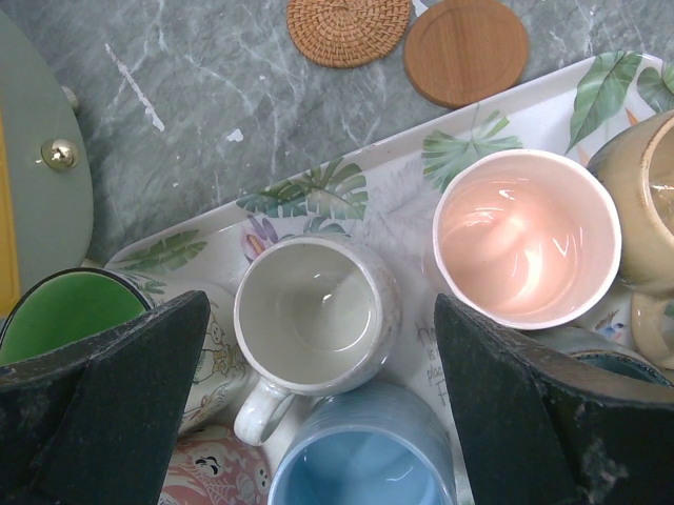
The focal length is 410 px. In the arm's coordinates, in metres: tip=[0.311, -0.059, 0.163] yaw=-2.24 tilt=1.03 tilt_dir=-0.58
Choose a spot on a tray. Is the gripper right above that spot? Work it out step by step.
Tray: pixel (375, 195)
Where the gripper would land: (371, 312)
Offset right in the image ≈ 0.003 m
Offset up in the image ≈ 0.085 m
Image right, in the arm's axes = (cos(yaw), sin(yaw)) = (cos(-2.24), sin(-2.24)) = (-0.620, -0.784)
Image up, in the arm's axes = (-sin(yaw), cos(yaw)) = (0.784, -0.620)
Move = offset right · image right + offset up · image up = 0.003 · (-0.620, -0.784) + 0.085 · (0.784, -0.620) = (0.065, -0.055) m
Goal = tip + move = (0.311, -0.059) + (0.065, -0.055) = (0.376, -0.114) m
Distance to move = √(0.065² + (-0.055)²) = 0.085 m
Lined up (within 0.02 m)? 0.085 ≥ 0.02, so no
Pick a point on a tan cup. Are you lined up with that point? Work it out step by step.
Tan cup: pixel (635, 163)
Where the gripper would land: (371, 312)
Offset right in the image ≈ 0.135 m
Offset up in the image ≈ 0.070 m
Image right, in the arm's axes = (cos(yaw), sin(yaw)) = (cos(-2.24), sin(-2.24)) = (-0.620, -0.784)
Image up, in the arm's axes = (-sin(yaw), cos(yaw)) = (0.784, -0.620)
Move = offset right · image right + offset up · image up = 0.135 · (-0.620, -0.784) + 0.070 · (0.784, -0.620) = (-0.029, -0.149) m
Goal = tip + move = (0.311, -0.059) + (-0.029, -0.149) = (0.282, -0.208) m
Distance to move = √((-0.029)² + (-0.149)²) = 0.152 m
Lined up (within 0.02 m)? 0.152 ≥ 0.02, so no
